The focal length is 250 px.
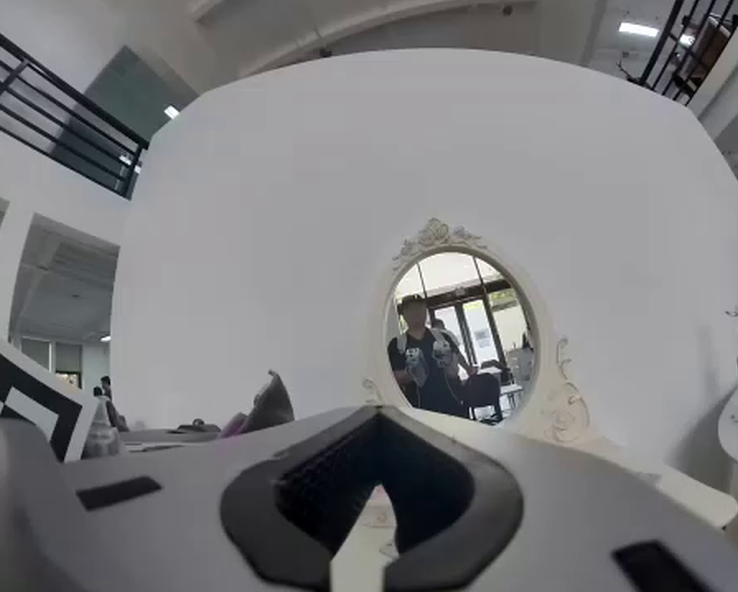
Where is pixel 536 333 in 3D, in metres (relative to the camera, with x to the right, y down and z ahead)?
(0.483, 0.114, 0.636)

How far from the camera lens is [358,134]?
0.95 m

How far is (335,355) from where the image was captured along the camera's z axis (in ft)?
2.55

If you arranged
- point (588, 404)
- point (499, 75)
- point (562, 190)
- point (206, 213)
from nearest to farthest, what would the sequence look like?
point (588, 404)
point (562, 190)
point (499, 75)
point (206, 213)

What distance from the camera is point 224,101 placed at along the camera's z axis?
1456 millimetres

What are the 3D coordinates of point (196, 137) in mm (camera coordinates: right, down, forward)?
(-1272, -1143, 1425)

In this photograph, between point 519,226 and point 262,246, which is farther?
point 262,246

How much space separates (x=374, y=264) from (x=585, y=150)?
3.028 ft

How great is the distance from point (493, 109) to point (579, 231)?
613 mm

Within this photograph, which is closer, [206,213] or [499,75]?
[499,75]

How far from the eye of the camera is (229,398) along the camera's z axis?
0.86 metres

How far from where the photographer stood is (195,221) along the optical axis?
115.0 cm

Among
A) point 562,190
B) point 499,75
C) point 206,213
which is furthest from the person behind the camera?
point 206,213

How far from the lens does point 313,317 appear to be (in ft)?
2.70

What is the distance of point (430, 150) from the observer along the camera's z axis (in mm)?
834

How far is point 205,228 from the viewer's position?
1.11 meters

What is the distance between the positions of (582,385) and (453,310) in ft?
1.46

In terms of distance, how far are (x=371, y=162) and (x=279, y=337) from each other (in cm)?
74.0

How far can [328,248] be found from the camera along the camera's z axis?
85.9cm

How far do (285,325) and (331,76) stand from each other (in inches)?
54.91

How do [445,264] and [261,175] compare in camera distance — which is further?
[261,175]

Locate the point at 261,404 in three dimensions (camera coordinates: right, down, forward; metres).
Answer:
(-0.078, 0.078, 0.165)

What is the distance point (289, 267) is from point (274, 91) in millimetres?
1301
